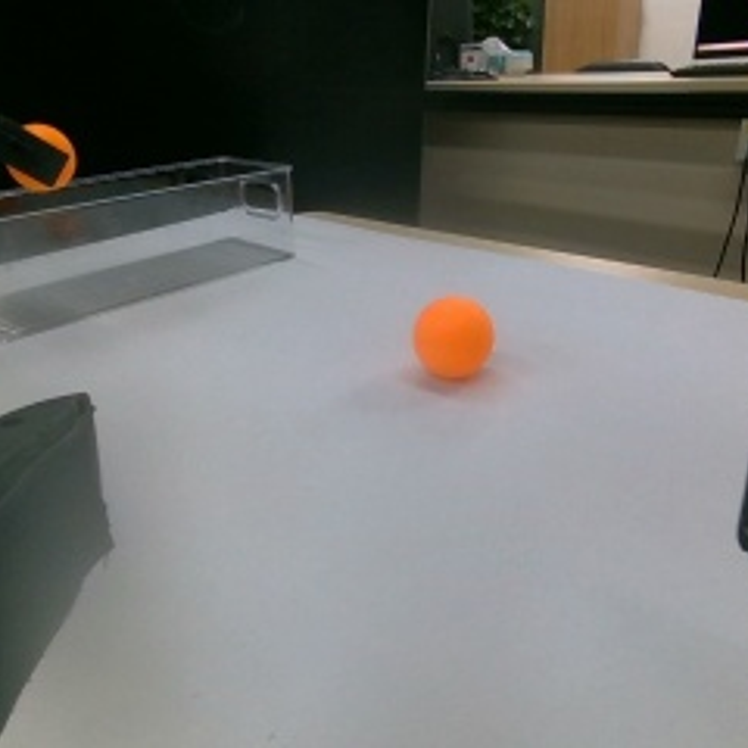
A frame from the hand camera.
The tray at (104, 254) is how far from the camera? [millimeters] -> Looking through the camera, the tray at (104, 254) is about 437 mm away.
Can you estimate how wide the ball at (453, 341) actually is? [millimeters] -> To fit around the ball at (453, 341), the fingers should spread 38 mm.
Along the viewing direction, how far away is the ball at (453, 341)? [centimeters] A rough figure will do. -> The distance from the camera to the ball at (453, 341) is 32 cm.
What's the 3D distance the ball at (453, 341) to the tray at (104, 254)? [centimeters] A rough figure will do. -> Measured in 3D, the distance from the ball at (453, 341) to the tray at (104, 254) is 25 cm.
